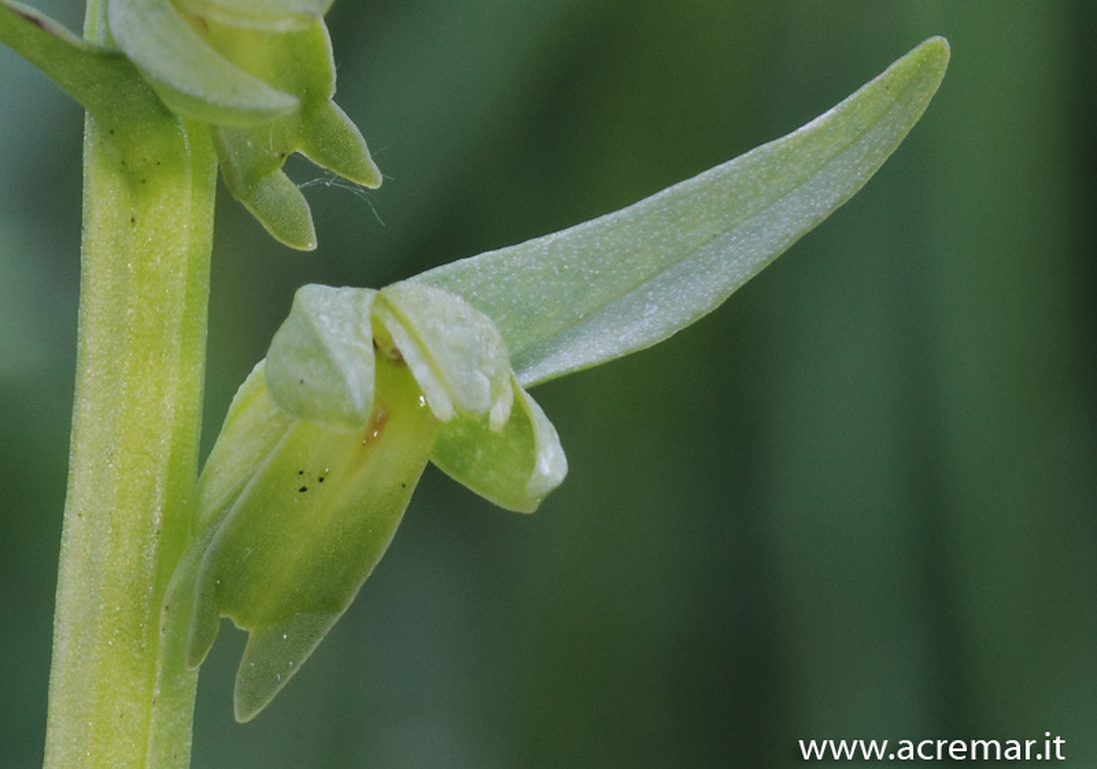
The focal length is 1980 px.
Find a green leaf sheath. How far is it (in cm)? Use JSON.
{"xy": [686, 236], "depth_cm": 4.5}
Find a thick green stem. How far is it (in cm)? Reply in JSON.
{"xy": [133, 443], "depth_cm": 4.2}
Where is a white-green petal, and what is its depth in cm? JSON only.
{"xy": [325, 358], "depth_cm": 3.9}
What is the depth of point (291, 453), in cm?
4.2
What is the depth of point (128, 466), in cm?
4.2
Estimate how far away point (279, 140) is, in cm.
4.3
